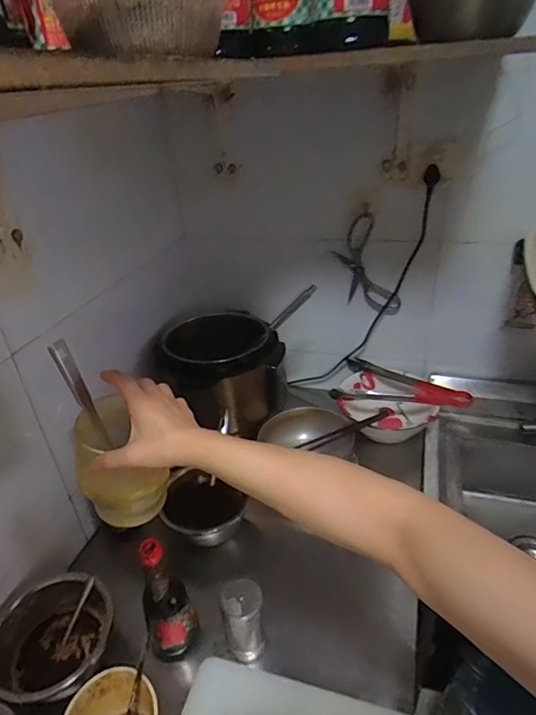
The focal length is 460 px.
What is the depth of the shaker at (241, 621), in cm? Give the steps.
Opposite edges: (241, 578), (243, 663)
True span across the line of sight ≈ 12.6 cm
Span in the image = √((243 − 241)² + (663 − 578)²) = 85 px
Distance = focal length × true span / span in the image = 460 × 12.6 / 85 = 68.2 cm
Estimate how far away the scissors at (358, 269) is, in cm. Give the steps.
Opposite edges: (363, 205), (397, 313)
True span across the line of sight ≈ 25.5 cm
Span in the image = √((397 − 363)² + (313 − 205)²) = 113 px
Distance = focal length × true span / span in the image = 460 × 25.5 / 113 = 103.8 cm
